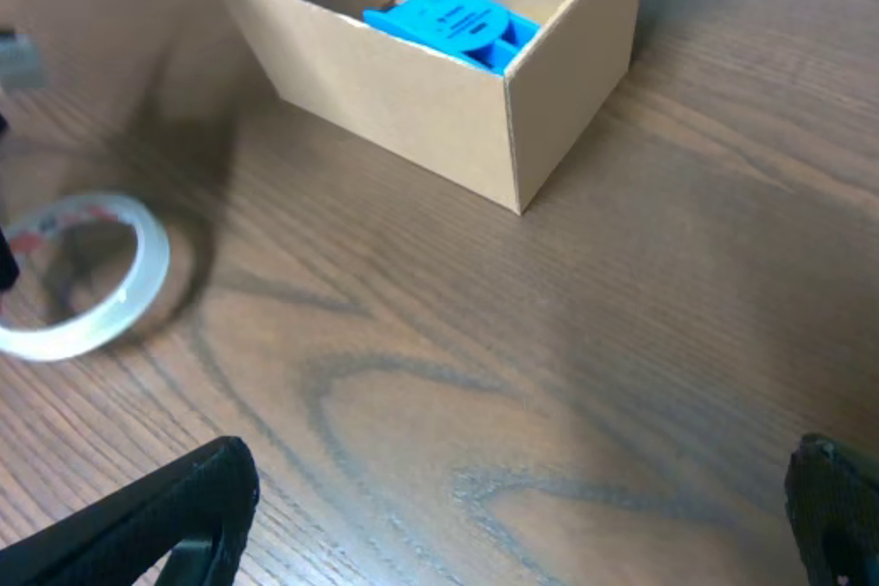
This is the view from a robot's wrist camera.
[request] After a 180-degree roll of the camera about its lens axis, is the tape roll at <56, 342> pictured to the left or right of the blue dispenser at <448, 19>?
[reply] Right.
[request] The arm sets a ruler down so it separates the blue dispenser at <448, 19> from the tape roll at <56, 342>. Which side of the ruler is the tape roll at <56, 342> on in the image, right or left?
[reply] Left.
